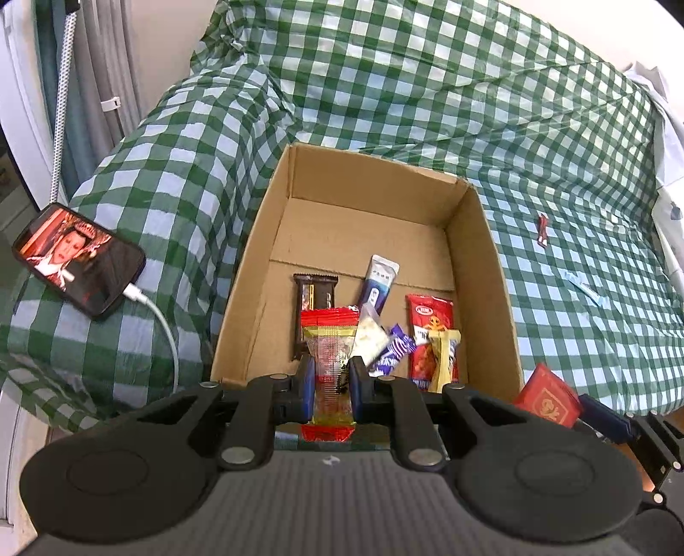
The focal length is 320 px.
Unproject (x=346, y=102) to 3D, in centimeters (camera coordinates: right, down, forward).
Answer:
(2.9, -39.5, 60.5)

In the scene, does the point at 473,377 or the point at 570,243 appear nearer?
the point at 473,377

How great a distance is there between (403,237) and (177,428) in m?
0.459

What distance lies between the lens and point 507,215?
604 millimetres

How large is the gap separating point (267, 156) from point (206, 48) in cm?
38.2

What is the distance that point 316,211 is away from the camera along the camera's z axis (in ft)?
1.595

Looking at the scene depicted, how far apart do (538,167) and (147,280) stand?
0.860m

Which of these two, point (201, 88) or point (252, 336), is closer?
point (252, 336)

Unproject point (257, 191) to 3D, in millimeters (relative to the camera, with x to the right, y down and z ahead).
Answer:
(-133, -168, 538)

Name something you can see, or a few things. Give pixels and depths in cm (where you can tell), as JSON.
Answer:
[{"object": "white cable", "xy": [171, 340]}, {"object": "purple wrapper", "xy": [390, 353], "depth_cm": 34.2}, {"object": "clear candy packet", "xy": [330, 364]}, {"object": "white-and-blue sachet", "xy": [377, 283], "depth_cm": 41.7}, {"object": "red bag", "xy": [428, 325], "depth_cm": 38.9}, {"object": "phone", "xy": [76, 260], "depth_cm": 21.5}]

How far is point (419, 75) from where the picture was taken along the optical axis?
554 millimetres

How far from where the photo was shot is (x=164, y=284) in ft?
0.872

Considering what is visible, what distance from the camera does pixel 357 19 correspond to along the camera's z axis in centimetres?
48.1

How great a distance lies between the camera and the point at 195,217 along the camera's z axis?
323 millimetres

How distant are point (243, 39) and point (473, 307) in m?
0.681

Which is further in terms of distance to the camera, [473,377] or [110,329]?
[473,377]

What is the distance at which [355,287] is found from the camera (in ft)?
1.379

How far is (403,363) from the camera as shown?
0.362 m
